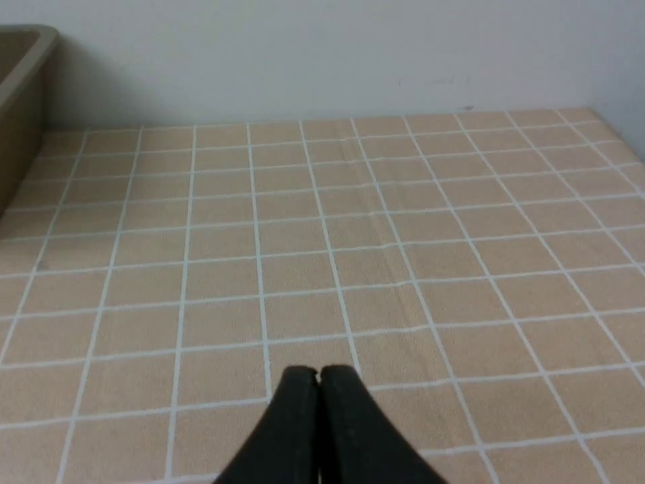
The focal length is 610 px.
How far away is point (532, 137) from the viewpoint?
540 millimetres

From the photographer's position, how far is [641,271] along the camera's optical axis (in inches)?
15.41

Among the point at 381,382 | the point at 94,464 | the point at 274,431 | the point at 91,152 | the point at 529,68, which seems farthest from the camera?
the point at 529,68

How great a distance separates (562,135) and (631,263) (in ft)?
0.597

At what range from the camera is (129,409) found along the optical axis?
30.0 cm

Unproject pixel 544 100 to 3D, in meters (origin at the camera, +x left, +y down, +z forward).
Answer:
(-0.207, -0.132, 0.582)

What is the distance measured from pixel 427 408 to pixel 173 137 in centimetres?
34.9

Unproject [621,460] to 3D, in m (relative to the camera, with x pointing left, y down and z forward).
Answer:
(-0.135, 0.099, 0.280)

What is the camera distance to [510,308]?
0.363 meters

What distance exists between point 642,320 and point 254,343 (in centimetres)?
22.1

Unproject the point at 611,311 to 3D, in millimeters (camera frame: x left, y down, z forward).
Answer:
(-167, 40, 361)

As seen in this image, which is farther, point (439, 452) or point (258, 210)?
point (258, 210)

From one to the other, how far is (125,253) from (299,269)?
0.118 metres

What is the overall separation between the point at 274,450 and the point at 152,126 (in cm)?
51.6

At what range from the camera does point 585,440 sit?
0.289 meters

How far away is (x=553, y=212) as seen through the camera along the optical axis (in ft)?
1.461

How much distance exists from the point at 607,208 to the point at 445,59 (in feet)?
0.643

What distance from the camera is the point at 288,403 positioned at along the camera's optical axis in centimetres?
9.7

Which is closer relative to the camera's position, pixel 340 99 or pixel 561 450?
pixel 561 450

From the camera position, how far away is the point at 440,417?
0.298 m

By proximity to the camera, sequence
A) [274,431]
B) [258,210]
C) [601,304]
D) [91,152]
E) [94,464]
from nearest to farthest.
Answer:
1. [274,431]
2. [94,464]
3. [601,304]
4. [258,210]
5. [91,152]

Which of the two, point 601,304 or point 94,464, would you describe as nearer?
point 94,464

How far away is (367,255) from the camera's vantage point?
1.323ft
